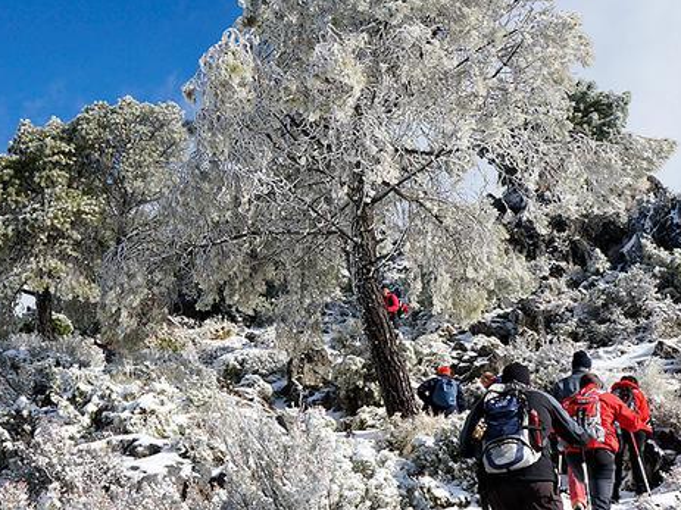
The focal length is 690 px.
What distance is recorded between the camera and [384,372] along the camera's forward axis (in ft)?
32.7

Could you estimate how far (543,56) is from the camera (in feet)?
34.3

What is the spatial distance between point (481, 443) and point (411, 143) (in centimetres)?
605

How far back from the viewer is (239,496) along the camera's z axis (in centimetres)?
480

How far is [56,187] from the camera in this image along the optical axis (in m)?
15.2

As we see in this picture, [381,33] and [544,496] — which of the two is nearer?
[544,496]

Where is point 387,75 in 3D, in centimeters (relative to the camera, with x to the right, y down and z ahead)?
(66, -254, 992)

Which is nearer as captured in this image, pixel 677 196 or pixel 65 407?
pixel 65 407

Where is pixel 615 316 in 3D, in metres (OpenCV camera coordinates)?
(7.51, 1.70, 18.88)

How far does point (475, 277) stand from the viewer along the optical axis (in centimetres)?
1093

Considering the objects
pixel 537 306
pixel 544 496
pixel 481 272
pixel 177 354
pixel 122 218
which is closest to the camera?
pixel 544 496

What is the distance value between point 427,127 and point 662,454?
206 inches

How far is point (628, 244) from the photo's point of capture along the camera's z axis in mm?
24796

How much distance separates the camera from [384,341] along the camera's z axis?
32.7 feet

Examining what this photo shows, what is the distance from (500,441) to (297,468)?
4.56 feet

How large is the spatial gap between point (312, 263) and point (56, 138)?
8701 millimetres

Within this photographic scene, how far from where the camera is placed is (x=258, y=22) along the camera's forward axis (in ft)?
35.5

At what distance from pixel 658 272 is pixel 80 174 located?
56.8 feet

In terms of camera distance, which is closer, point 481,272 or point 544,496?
point 544,496

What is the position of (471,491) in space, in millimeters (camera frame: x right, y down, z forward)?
(1384, 2512, 7186)

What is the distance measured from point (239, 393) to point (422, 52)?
249 inches

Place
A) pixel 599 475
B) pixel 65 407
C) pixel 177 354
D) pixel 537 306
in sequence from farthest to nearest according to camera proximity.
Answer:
pixel 537 306
pixel 177 354
pixel 65 407
pixel 599 475

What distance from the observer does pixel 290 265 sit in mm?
11178
